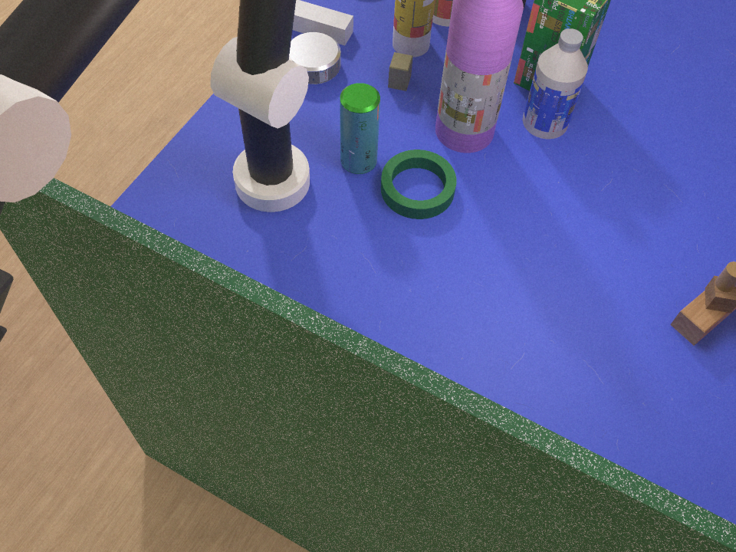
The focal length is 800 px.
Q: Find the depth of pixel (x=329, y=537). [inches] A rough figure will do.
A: Around 53 inches.
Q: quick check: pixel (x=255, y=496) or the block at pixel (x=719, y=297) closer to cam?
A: Closer: the block at pixel (x=719, y=297)
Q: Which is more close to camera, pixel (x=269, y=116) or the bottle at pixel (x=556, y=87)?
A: Pixel (x=269, y=116), I think.
